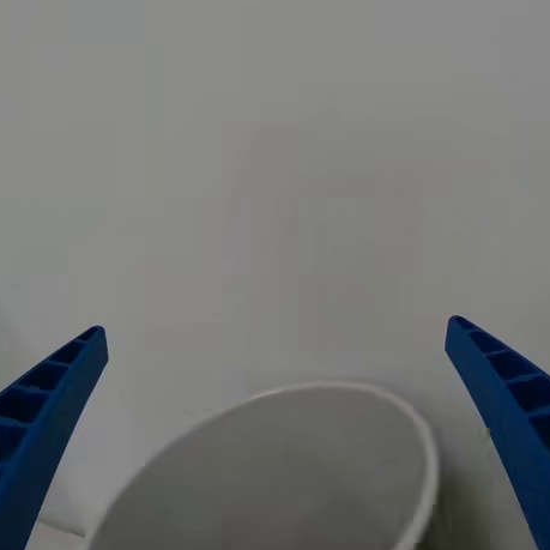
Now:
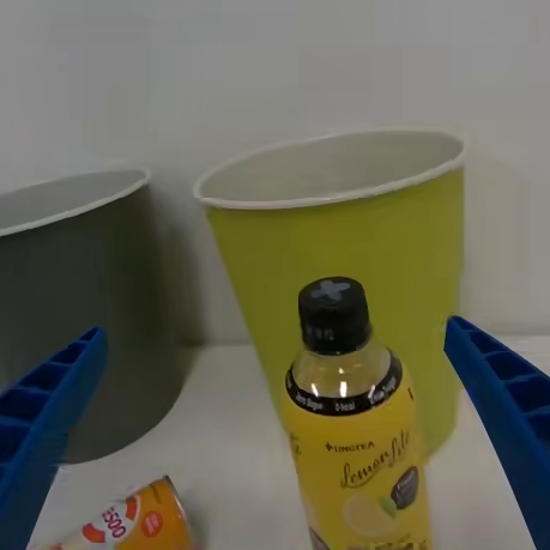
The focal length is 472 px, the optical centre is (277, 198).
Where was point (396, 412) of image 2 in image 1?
out of view
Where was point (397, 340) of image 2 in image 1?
out of view
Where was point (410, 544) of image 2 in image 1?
out of view
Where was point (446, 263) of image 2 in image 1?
out of view
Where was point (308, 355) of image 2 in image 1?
out of view
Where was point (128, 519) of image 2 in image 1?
out of view
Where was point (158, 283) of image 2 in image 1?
out of view
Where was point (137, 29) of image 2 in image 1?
[373, 191]
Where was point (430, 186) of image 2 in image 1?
out of view
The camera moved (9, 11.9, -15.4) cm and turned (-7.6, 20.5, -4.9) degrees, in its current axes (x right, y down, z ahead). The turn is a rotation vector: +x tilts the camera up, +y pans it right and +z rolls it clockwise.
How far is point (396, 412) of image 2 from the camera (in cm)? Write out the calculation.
In image 1: out of view, so can't triangulate
Depth by eye: about 19.8 cm
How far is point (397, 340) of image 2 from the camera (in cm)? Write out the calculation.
In image 1: out of view, so can't triangulate
Depth by eye: about 30.9 cm
